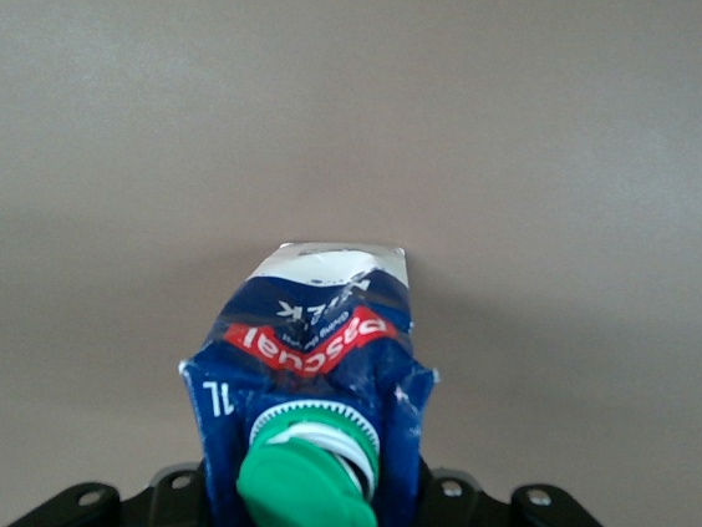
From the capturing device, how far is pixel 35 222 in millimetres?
282

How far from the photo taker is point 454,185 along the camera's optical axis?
0.940 ft

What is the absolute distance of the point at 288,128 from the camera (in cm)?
27.8

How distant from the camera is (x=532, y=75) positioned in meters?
0.278

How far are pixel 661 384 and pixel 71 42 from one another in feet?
1.356

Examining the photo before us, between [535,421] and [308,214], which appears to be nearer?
[308,214]

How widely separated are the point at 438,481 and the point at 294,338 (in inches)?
1.97

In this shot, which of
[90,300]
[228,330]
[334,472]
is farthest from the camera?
[90,300]

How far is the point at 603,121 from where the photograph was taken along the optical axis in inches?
11.16

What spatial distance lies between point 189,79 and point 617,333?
302 millimetres

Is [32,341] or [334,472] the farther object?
[32,341]

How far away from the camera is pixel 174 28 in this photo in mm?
268

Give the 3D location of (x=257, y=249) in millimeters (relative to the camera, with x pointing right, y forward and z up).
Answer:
(-56, 289, 8)

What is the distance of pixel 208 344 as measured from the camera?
0.113 metres

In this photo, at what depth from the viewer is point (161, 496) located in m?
0.110

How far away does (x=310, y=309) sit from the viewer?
0.494ft

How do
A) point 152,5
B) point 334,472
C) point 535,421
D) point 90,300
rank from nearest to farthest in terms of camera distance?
point 334,472
point 152,5
point 90,300
point 535,421

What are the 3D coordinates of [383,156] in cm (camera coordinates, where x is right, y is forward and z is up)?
(1.9, 28.2, 6.2)

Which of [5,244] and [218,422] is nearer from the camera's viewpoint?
[218,422]

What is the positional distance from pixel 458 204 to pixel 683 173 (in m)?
0.139

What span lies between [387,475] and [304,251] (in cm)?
16.3

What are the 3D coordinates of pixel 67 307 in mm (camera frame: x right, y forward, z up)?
(-172, 291, -27)

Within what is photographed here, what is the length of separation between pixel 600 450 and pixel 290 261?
0.827 feet
